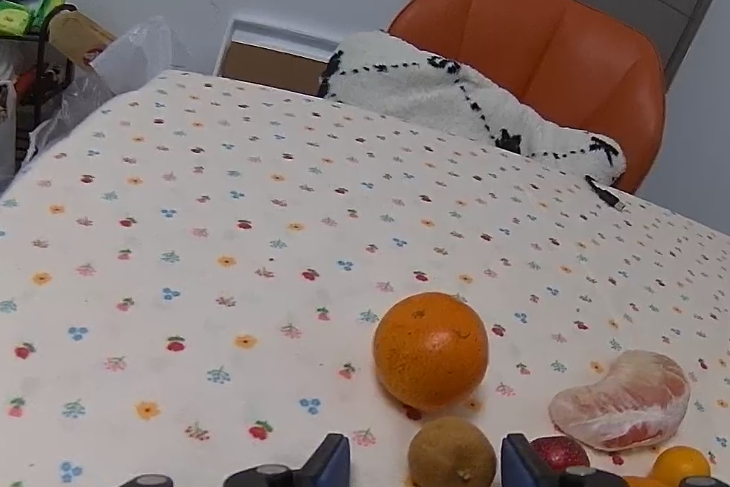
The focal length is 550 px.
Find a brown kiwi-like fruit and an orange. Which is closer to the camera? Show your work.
Brown kiwi-like fruit: at (452, 457), depth ≈ 15.9 cm
Orange: at (431, 340), depth ≈ 18.0 cm
Comparison: 15.9 < 18.0
Closer: brown kiwi-like fruit
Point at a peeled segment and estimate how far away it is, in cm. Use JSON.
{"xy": [637, 404], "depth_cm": 21.6}
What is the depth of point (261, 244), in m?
0.24
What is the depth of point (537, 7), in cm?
81.5
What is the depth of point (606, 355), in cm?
26.8
